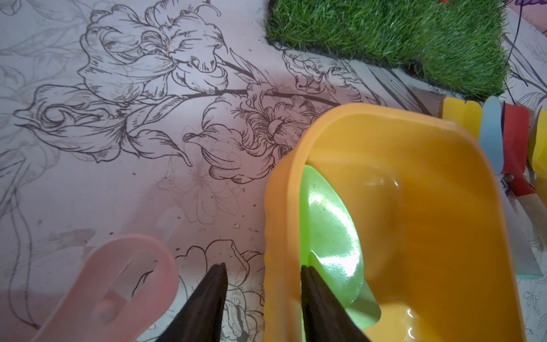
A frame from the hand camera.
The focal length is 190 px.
distance, fingertips to the shallow yellow plastic storage box near 407,170	5.3in.
